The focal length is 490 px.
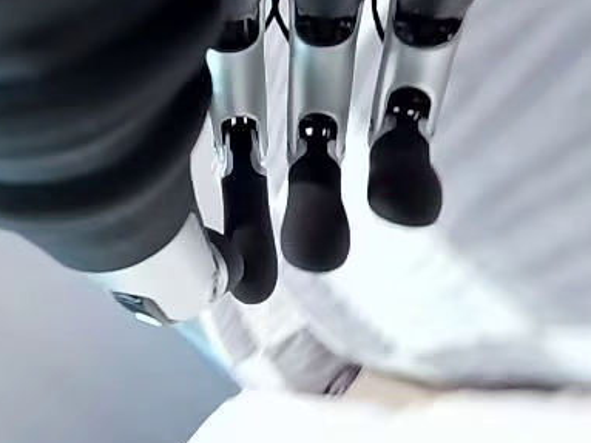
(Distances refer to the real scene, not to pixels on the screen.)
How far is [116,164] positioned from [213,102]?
0.255ft

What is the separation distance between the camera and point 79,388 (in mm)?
1026

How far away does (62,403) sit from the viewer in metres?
1.020

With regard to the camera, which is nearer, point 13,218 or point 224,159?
point 13,218

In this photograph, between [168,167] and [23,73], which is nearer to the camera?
[23,73]

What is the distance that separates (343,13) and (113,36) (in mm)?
84

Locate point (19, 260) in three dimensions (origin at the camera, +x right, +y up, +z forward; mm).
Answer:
(-606, -85, 1029)

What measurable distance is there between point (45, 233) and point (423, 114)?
10.2cm

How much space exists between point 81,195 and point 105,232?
0.011 meters

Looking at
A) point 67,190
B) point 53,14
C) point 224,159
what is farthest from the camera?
point 224,159

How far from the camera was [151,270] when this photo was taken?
0.110 m

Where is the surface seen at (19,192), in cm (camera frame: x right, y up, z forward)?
(-4.3, 0.5, 7.4)

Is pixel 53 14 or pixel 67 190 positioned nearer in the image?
pixel 53 14

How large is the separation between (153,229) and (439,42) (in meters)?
0.086

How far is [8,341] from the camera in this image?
101.3 cm

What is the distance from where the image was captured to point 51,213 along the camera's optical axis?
0.077 meters

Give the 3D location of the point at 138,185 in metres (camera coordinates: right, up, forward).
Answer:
(-0.026, 0.006, 0.079)

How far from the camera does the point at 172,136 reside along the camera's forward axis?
0.080 meters

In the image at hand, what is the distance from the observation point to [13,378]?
39.71 inches

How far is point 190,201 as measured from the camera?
10.0cm

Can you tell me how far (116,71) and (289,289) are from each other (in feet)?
2.320

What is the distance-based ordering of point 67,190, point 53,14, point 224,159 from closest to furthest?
1. point 53,14
2. point 67,190
3. point 224,159

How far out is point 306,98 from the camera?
0.477 ft
